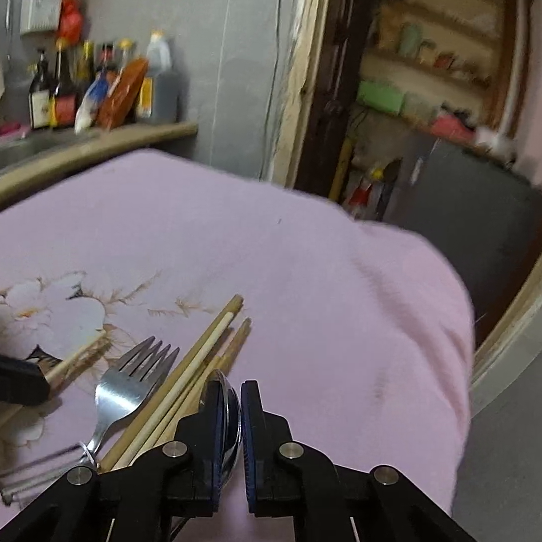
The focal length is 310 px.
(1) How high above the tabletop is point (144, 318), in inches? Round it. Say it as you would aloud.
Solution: zero inches
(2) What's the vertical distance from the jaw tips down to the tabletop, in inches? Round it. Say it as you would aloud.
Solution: one inch
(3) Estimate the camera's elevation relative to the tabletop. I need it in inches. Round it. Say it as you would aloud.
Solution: six inches
